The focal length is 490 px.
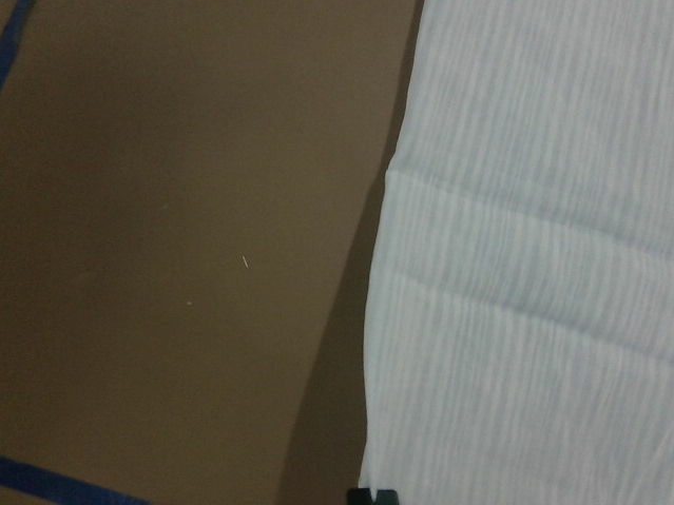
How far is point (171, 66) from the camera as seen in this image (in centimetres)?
20.9

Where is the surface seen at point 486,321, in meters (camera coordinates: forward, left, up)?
(0.194, -0.059, -0.027)

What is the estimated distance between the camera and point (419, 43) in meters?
0.21

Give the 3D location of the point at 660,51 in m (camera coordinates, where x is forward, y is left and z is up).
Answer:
(0.220, -0.146, 0.091)

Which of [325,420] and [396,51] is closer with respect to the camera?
[325,420]

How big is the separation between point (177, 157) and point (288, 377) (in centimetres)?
10.0

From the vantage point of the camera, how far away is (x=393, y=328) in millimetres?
192

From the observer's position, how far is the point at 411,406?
187 mm

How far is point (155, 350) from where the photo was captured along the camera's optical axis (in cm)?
18.8

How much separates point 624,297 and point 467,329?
6.7 cm

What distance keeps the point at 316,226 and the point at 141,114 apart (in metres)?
0.09

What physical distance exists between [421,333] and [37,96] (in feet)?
0.61

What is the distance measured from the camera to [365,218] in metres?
0.20

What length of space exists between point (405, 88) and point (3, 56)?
171mm

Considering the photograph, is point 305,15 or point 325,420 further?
point 305,15

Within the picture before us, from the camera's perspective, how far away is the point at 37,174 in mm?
198

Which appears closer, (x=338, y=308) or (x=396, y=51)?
(x=338, y=308)

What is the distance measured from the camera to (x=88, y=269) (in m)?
0.19

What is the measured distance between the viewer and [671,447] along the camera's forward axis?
18.9 centimetres

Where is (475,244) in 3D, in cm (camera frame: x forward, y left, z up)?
(20.0, -5.6, 0.3)

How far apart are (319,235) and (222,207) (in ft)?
0.13
